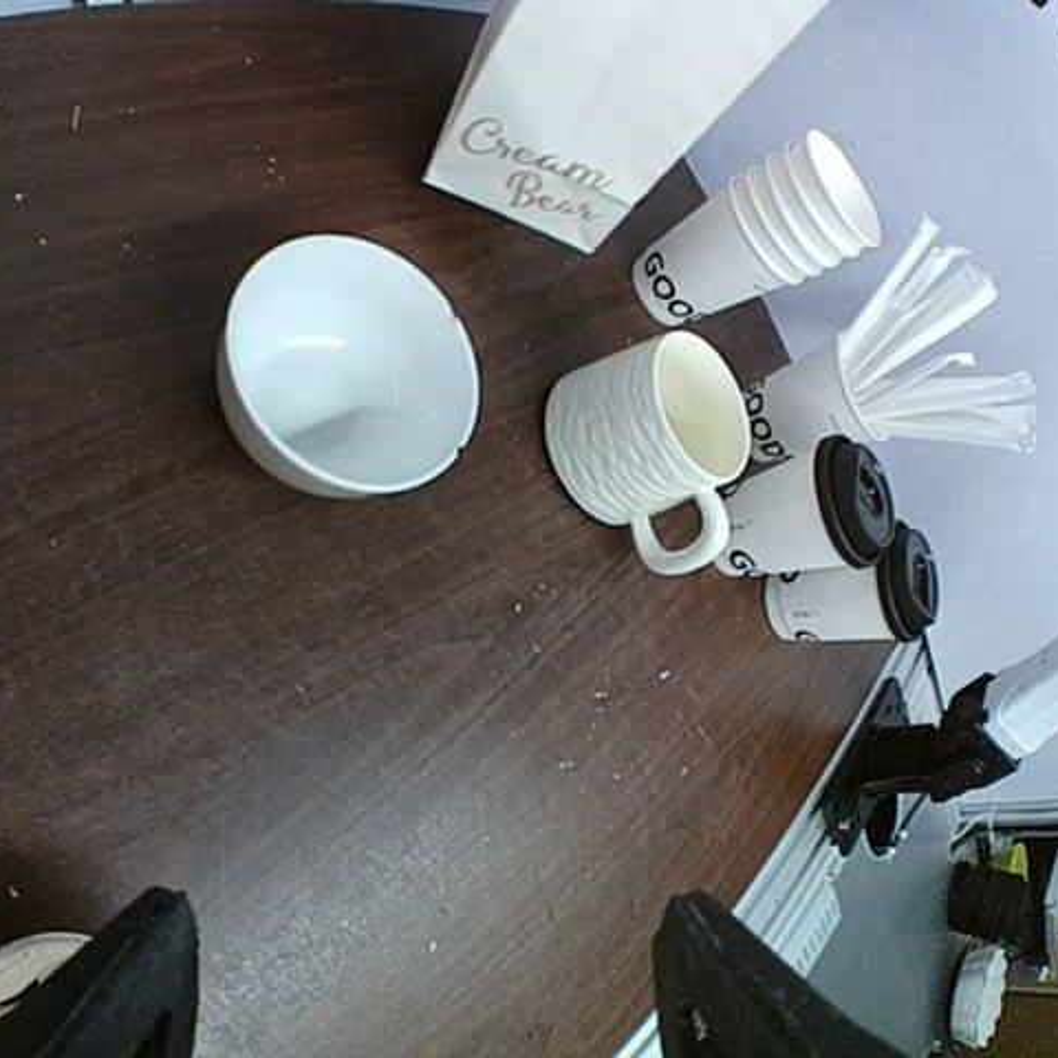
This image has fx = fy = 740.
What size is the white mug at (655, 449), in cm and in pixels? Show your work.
Actual span ≈ 12.8 cm
Opposite edges: (618, 354), (701, 566)
Apparent span = √((701 − 618)² + (566 − 354)²) = 228 px
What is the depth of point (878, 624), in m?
0.446
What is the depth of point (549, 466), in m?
0.430
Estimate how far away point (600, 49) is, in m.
0.285
